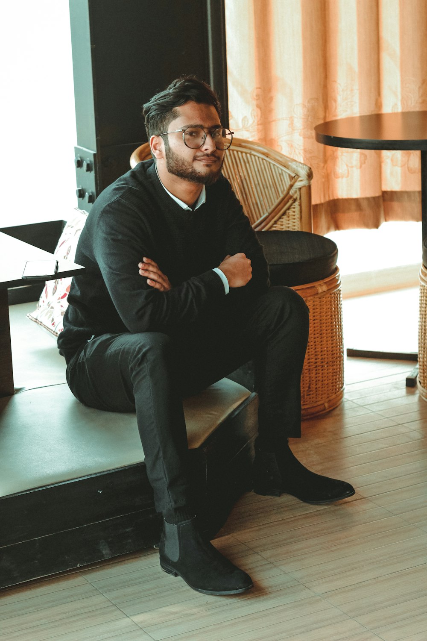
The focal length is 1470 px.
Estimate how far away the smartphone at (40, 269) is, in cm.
333.8
